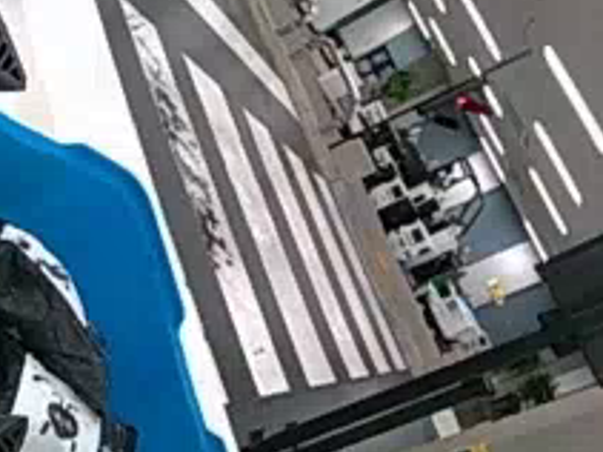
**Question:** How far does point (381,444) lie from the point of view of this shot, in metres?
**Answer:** Looks like 4.178 m.

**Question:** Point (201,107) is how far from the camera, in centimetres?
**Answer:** Approximately 386.2 cm.

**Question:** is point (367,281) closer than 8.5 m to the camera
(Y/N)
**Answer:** Y

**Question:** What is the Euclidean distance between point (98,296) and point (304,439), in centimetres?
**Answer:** It's about 134.2 cm.

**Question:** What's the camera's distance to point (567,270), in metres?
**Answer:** I'd estimate 1.638 m.

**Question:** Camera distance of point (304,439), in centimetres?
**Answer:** Approximately 166.6 cm.

